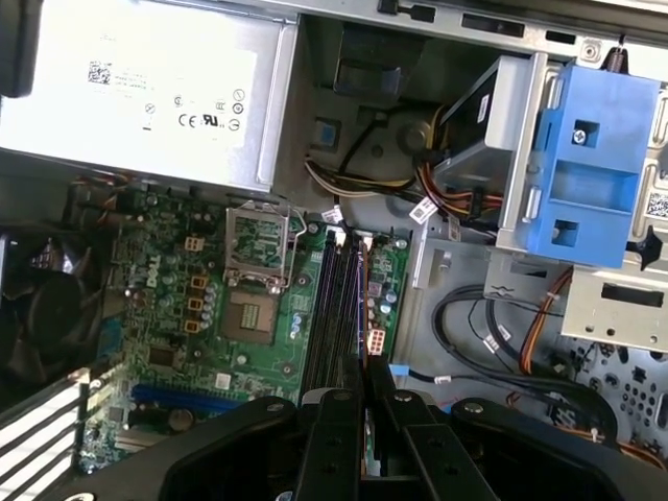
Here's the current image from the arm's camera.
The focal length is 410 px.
camera range to point (528, 76) (centimetres) = 18.0
distance camera to point (469, 70) (centimetres) = 21.8
est. distance point (217, 242) to point (287, 126) (centimetres) = 15.8
